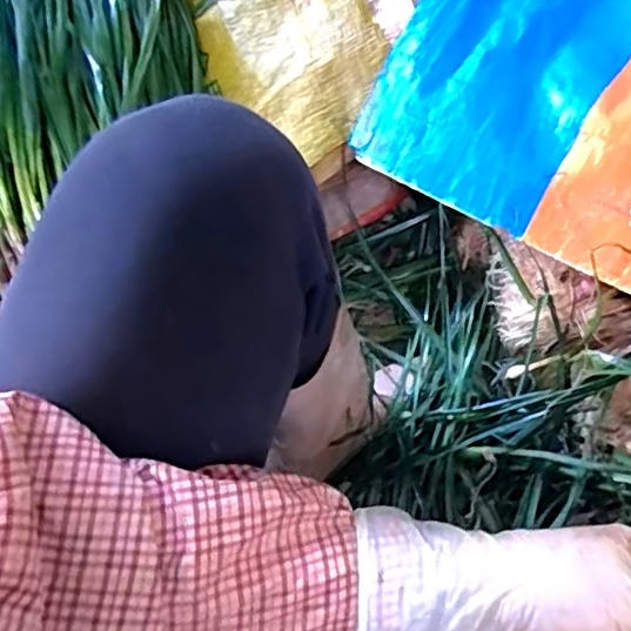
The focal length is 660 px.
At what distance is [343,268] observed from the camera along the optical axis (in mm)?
739

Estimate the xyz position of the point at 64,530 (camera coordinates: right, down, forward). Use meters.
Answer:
(-0.098, 0.084, 0.290)

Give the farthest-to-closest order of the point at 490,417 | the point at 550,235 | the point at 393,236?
the point at 393,236 → the point at 490,417 → the point at 550,235

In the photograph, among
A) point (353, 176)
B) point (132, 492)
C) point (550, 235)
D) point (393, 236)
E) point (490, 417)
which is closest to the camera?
point (132, 492)

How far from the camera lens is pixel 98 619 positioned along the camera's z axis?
0.293 meters

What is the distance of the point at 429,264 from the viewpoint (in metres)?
0.711

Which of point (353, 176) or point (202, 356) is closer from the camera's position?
point (202, 356)

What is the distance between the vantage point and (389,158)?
565mm

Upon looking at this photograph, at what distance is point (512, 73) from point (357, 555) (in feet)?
1.359

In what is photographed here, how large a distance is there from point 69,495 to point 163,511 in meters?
0.040

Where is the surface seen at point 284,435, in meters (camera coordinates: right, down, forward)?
(-0.018, 0.079, 0.465)

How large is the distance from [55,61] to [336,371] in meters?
0.410

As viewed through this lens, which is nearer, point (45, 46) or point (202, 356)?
point (202, 356)

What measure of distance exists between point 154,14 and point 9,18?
0.436 ft

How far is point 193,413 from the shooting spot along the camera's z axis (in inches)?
13.34

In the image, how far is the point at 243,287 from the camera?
0.314 metres

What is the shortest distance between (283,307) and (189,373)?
2.16 inches

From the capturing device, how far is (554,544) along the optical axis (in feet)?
1.041

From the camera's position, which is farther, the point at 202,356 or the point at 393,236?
the point at 393,236

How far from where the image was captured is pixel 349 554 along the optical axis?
1.053 feet

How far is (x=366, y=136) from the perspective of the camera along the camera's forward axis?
0.580 meters

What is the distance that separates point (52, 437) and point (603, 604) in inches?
9.93

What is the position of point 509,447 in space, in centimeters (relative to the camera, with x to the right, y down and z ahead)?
(16.8, 11.1, 56.7)
